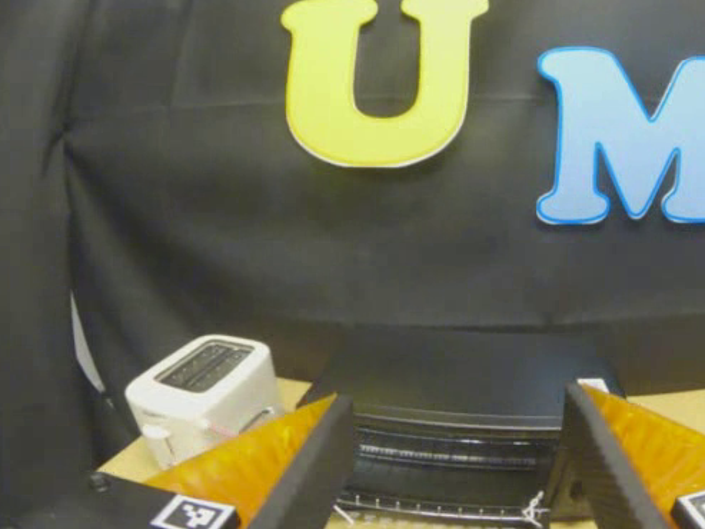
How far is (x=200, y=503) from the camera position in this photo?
0.086 metres

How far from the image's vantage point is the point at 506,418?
0.404 m

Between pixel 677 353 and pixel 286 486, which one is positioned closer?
pixel 286 486

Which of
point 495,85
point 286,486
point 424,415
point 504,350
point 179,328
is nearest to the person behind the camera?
point 286,486

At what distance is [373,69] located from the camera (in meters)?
0.688

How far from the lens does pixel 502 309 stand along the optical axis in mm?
711

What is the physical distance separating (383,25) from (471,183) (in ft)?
1.121

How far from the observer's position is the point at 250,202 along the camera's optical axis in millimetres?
782

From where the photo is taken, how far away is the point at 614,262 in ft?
2.102

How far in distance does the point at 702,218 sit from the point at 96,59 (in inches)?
49.32

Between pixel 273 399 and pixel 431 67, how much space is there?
2.053 ft

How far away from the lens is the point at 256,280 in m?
0.822

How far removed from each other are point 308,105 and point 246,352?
453mm

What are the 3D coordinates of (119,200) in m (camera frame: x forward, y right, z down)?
(0.856, -0.490, -0.125)

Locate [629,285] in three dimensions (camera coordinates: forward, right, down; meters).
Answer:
(0.640, 0.440, 0.053)

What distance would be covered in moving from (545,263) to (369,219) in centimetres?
29.4

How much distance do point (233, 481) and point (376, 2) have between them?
791 mm

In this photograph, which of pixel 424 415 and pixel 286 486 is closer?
pixel 286 486

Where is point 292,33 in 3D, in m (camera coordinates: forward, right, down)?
(0.701, -0.123, -0.446)

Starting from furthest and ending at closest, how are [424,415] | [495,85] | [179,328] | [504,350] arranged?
[179,328] → [495,85] → [504,350] → [424,415]

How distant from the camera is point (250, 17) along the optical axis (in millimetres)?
718

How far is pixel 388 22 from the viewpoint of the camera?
662 millimetres

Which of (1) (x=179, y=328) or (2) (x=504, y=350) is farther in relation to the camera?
(1) (x=179, y=328)
